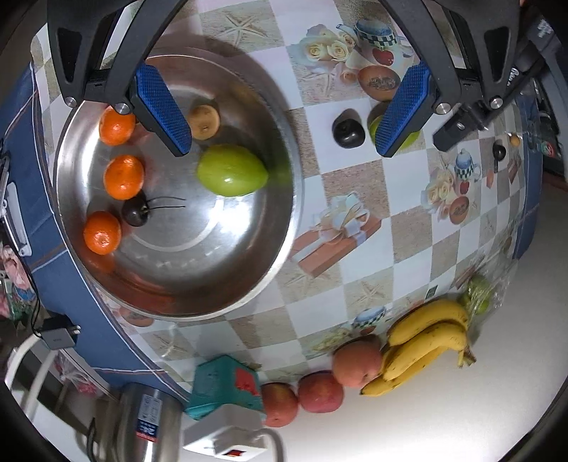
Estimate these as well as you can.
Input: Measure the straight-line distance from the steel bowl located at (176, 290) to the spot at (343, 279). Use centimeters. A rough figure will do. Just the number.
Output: 17
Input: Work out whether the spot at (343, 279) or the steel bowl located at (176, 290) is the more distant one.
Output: spot at (343, 279)
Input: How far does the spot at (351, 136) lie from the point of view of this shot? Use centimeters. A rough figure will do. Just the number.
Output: 16
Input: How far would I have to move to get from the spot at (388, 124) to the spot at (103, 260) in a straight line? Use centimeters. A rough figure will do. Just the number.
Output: 26
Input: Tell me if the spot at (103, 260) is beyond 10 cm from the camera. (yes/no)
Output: Yes
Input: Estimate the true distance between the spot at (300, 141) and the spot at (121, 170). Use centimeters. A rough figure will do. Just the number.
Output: 15
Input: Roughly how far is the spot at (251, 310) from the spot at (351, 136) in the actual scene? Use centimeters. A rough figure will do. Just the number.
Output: 19
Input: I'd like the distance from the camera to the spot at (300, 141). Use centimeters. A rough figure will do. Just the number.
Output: 18
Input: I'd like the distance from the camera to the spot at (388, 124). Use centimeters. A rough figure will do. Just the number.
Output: 9
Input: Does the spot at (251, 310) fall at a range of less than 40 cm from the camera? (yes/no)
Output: Yes
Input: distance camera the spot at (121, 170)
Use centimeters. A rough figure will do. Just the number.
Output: 13
